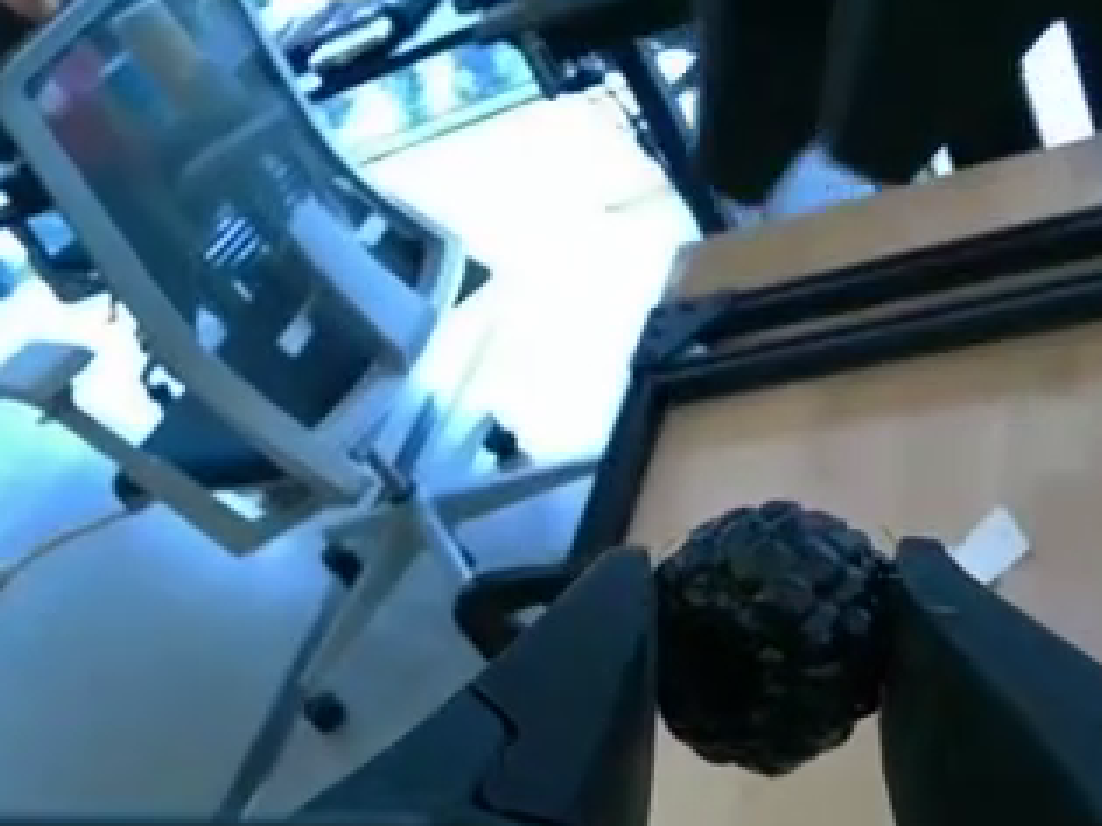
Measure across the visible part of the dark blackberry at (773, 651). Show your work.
True size ≈ 2.5 cm
Opposite edges: (773, 502), (773, 775)
Size in the image = 775 - 502 = 273 px
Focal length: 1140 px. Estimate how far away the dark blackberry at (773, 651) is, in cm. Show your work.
Depth = focal length · true size / size in the image = 1140 · 2.5 / 273 = 10.4 cm
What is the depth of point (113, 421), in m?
1.559
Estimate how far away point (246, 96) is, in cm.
157.8
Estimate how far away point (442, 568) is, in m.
2.031
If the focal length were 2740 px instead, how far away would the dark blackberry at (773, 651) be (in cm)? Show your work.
Depth = focal length · true size / size in the image = 2740 · 2.5 / 273 = 25.1 cm
